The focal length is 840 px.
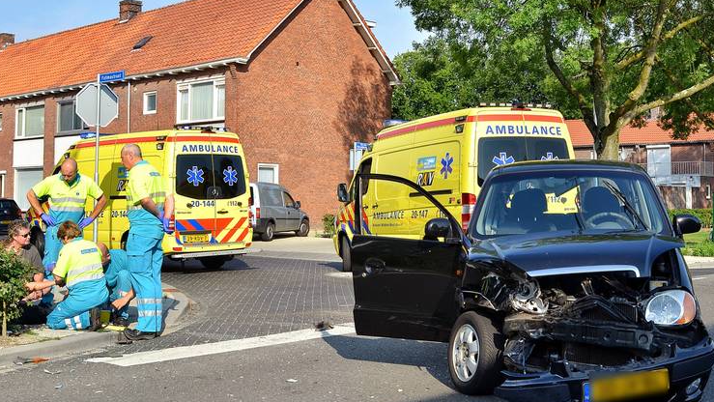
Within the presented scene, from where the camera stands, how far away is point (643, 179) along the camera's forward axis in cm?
681

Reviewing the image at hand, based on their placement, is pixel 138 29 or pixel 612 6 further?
pixel 138 29

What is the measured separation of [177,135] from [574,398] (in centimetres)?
1205

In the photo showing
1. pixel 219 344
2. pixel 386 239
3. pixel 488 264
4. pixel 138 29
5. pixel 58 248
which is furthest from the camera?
pixel 138 29

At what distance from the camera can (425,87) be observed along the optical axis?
57.3 meters

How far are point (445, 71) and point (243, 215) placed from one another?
40.1 meters

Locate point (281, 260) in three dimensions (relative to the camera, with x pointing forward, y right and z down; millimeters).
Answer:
(20090, -1804, 1422)

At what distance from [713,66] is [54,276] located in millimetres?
27096

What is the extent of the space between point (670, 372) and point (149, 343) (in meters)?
5.37

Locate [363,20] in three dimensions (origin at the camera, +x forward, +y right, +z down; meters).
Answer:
(35.81, 0.29, -7.69)

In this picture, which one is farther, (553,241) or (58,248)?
(58,248)

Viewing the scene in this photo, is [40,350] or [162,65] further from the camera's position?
[162,65]

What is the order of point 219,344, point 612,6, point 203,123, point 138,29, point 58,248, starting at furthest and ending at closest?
1. point 138,29
2. point 203,123
3. point 612,6
4. point 58,248
5. point 219,344

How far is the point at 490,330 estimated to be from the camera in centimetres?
574

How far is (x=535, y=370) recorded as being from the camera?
516 centimetres

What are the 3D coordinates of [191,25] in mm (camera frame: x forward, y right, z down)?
(35451, -6974, -7403)

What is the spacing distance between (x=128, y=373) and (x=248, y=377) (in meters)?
1.04

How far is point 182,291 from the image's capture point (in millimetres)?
13205

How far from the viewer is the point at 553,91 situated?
30.0 m

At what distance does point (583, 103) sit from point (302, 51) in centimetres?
1245

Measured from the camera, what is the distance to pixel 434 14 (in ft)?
92.2

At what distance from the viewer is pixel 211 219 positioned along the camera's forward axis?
1603 cm

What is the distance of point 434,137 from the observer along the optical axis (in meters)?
12.9
